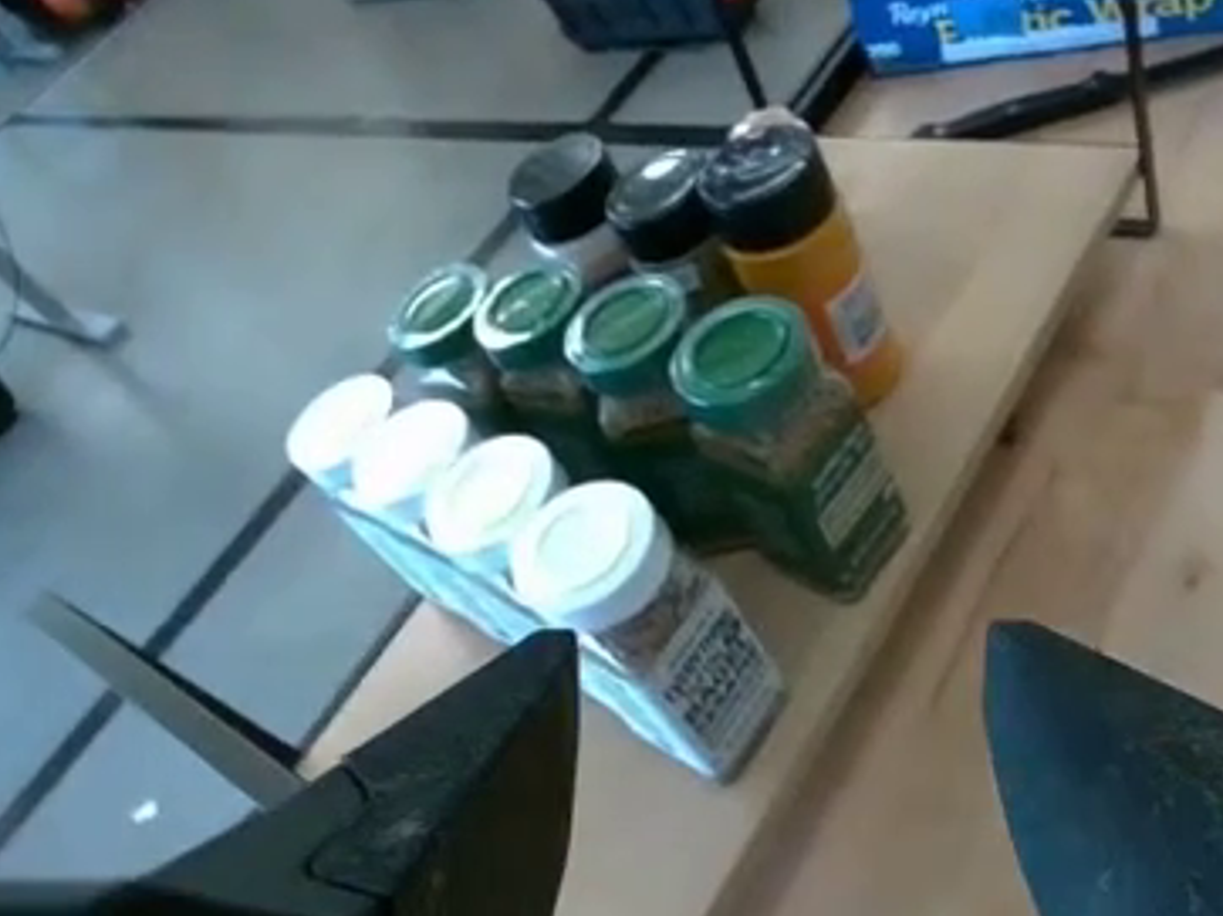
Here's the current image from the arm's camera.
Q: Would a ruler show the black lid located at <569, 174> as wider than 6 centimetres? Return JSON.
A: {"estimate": false}
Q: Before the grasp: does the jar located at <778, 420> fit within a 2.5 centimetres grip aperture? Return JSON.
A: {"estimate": false}
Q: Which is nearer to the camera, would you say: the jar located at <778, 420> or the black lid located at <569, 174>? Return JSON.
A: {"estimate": "jar"}
